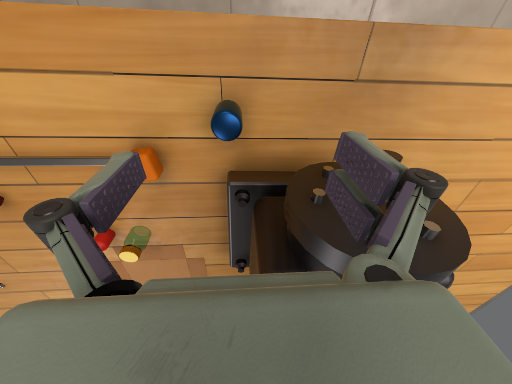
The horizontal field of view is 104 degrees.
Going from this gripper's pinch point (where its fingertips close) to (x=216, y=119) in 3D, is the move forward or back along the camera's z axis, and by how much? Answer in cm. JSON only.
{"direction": "forward", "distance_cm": 15.9}

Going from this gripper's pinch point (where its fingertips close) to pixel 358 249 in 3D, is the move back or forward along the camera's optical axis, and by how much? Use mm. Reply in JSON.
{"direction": "forward", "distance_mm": 67}

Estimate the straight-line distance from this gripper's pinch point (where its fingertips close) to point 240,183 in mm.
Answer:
251

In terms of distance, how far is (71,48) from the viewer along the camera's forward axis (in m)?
0.28

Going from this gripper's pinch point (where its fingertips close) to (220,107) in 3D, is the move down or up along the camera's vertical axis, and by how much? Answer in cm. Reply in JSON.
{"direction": "up", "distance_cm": 10.9}

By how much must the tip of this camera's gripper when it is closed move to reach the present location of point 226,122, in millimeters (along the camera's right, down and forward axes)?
(-33, -83, 163)

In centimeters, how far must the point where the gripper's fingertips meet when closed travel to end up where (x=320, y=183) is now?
18.8

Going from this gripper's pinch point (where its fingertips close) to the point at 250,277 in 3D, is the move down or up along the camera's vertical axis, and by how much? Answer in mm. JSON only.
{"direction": "down", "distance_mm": 37}

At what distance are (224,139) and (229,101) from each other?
7.0 cm

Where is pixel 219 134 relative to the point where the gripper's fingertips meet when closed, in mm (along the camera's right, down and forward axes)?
(-45, -69, 173)

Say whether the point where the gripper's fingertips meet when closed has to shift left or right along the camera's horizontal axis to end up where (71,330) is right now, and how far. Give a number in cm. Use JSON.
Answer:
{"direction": "left", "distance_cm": 1.9}

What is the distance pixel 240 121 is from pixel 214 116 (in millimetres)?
38

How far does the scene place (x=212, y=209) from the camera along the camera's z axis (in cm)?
47.6

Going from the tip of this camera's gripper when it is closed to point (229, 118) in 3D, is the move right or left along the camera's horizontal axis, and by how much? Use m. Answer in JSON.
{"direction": "left", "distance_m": 0.028}

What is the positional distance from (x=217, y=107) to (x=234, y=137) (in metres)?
0.06

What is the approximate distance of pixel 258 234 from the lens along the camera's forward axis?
12.48 inches

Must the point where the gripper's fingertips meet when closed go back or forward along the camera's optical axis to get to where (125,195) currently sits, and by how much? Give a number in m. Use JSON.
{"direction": "back", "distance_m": 0.023}

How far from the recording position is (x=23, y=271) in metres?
0.56

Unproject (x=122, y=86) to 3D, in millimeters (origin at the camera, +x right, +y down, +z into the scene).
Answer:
(-208, -164, 312)

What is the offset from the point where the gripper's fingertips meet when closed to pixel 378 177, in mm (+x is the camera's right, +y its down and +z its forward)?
(65, 11, -39)
